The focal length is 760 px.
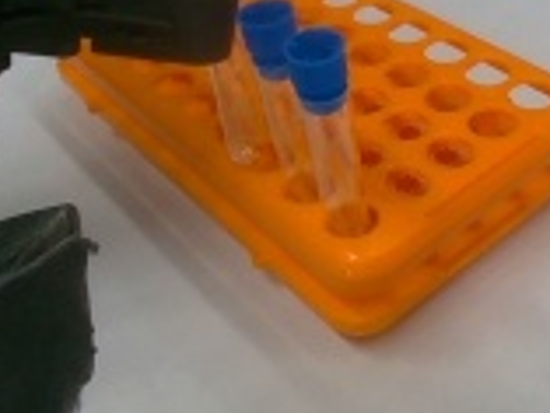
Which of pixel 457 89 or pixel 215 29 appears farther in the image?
pixel 457 89

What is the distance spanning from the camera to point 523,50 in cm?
37.5

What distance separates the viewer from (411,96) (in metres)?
0.284

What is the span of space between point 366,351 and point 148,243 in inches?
4.19

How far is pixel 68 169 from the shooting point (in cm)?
36.6

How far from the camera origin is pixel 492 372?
24.8 centimetres

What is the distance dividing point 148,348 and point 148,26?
12.2cm

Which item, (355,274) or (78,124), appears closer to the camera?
(355,274)

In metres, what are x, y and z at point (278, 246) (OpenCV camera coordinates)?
(0.002, 0.014, 0.267)

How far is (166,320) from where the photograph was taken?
0.953ft

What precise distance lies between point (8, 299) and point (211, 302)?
0.220 m

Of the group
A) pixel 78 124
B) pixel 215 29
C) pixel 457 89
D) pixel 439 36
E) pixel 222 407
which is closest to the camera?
pixel 215 29

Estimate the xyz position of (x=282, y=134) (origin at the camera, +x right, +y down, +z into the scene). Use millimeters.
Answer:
(3, -23, 241)

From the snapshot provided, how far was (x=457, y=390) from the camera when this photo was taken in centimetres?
24.6

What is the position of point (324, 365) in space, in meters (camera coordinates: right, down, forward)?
(0.018, 0.055, 0.263)

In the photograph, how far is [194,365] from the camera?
0.273 metres

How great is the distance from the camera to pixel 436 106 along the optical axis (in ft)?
0.948

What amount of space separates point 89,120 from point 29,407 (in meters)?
0.325

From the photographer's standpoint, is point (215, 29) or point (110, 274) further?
point (110, 274)

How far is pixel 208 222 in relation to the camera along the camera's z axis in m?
0.324

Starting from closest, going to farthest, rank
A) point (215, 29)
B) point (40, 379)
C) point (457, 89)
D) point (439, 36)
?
point (40, 379) < point (215, 29) < point (457, 89) < point (439, 36)

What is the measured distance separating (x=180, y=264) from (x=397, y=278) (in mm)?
102

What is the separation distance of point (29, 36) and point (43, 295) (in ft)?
0.460
